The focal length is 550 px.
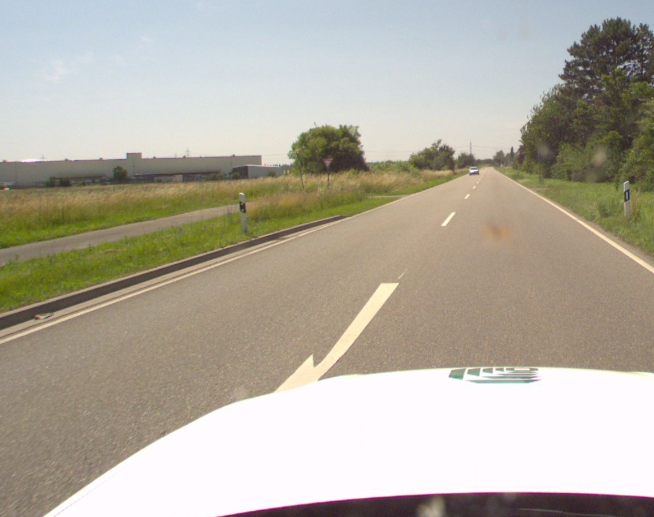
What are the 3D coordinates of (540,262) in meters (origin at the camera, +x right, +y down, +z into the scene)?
(3.26, 0.12, 8.13)

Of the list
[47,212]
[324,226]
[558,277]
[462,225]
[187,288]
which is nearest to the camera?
[558,277]

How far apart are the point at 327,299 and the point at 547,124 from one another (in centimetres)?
5826

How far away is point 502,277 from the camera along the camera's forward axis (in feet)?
23.6

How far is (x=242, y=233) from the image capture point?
1441cm

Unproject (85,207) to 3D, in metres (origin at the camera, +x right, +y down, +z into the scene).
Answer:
(-8.29, -2.05, 23.12)

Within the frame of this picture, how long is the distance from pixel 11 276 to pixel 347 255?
475 centimetres

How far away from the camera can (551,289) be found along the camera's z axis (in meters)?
6.34

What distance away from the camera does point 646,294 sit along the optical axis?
583 cm

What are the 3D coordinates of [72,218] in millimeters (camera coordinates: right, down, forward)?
(-8500, -1611, 22700)

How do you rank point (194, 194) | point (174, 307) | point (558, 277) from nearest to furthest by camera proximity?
point (558, 277) → point (174, 307) → point (194, 194)

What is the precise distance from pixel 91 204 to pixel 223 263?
47.2 feet

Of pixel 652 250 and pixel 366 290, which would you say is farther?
pixel 652 250

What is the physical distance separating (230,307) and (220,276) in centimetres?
247

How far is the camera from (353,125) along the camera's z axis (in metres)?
50.5

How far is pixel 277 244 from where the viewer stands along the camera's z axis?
13.2m

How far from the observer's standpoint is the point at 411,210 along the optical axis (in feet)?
65.4

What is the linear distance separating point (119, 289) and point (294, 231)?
688 cm

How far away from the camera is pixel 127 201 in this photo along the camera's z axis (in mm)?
26595

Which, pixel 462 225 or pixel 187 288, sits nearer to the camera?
pixel 187 288

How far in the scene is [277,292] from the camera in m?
7.71

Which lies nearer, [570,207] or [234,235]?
[234,235]

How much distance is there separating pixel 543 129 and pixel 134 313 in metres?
56.8
